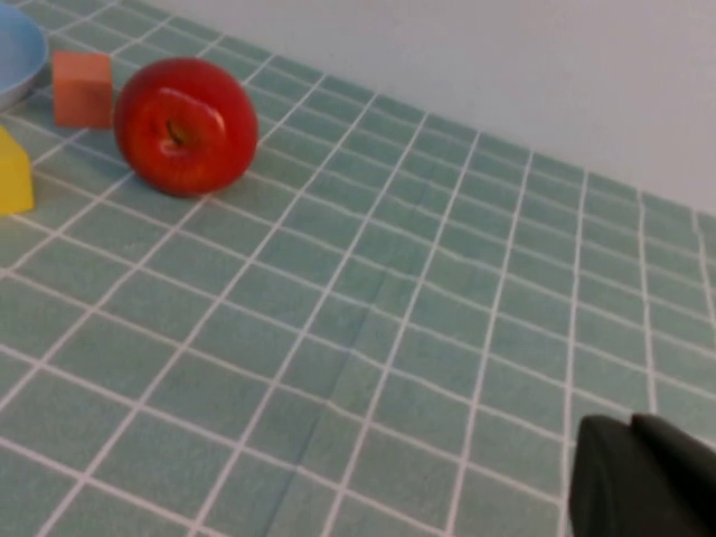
### How much is the width of the red apple near (187, 125), in centimeters?
roughly 8.2 cm

### From this vantage point, how far off is the red apple near (187, 125), in centimeters?
roughly 38.7 cm

